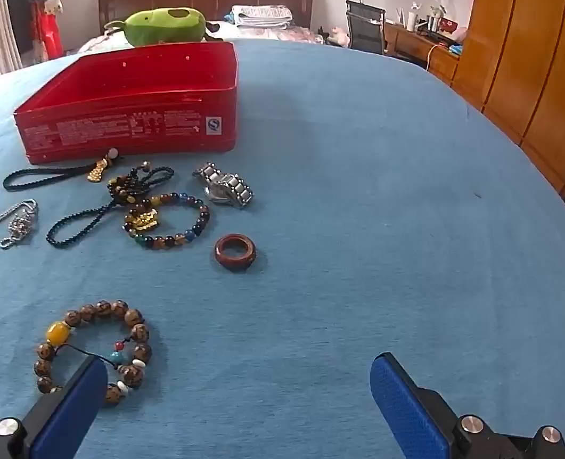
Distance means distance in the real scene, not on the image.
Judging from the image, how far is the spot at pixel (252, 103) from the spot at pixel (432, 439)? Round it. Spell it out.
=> Forty-three centimetres.
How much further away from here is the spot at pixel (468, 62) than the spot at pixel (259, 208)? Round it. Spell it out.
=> One hundred forty-one centimetres.
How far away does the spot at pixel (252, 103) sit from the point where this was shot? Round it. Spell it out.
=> Forty-three centimetres.
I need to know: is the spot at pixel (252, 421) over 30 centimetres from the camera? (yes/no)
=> No.
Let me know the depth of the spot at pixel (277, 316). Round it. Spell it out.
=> Twenty-one centimetres.
